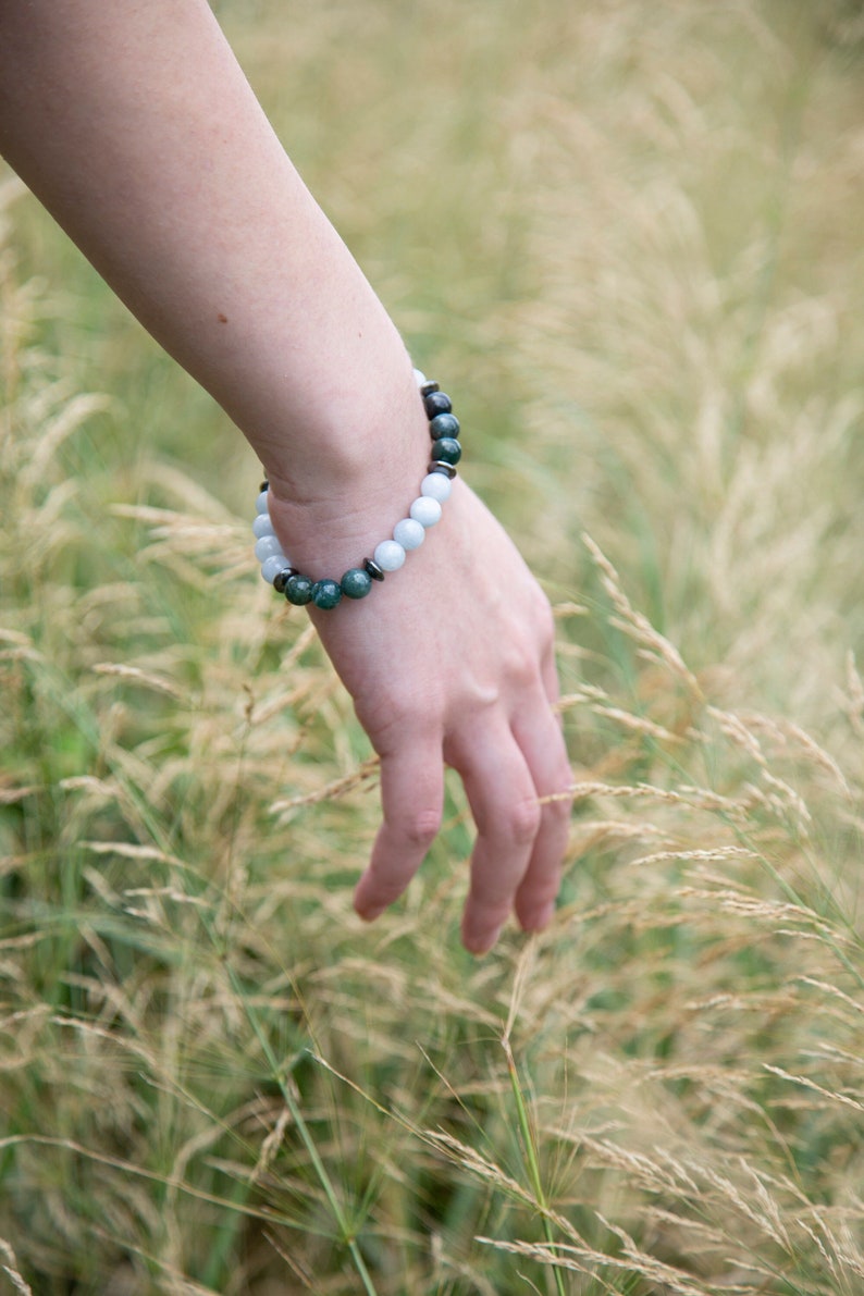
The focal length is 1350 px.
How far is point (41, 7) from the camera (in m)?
0.28
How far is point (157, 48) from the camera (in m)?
0.30
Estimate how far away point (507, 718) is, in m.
0.38
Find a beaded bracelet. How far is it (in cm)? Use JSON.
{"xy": [400, 530], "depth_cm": 35.1}
